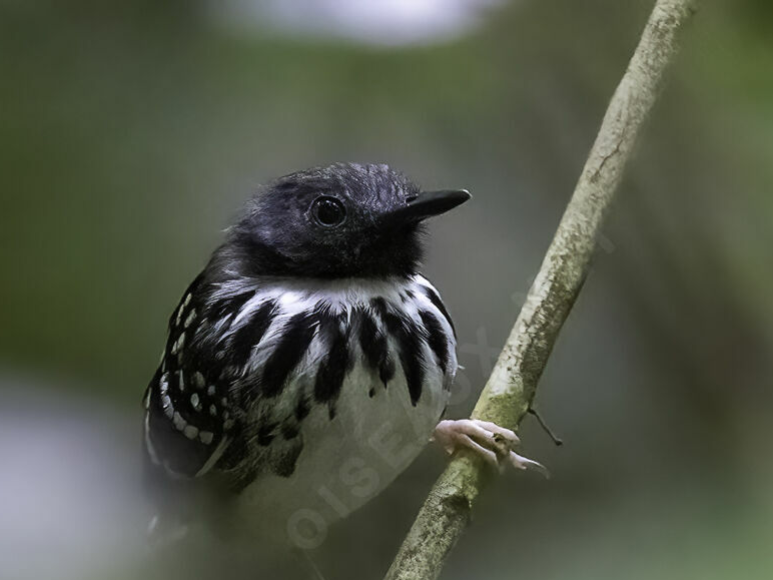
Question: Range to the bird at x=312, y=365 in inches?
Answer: 8.0 inches

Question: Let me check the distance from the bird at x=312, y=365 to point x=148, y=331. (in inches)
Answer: 1.2 inches

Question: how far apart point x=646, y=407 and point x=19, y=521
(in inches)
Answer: 3.8 inches

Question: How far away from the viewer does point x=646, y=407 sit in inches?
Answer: 8.0 inches

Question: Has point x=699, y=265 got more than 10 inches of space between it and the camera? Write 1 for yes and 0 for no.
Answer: 0

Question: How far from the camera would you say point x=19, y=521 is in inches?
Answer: 8.3 inches

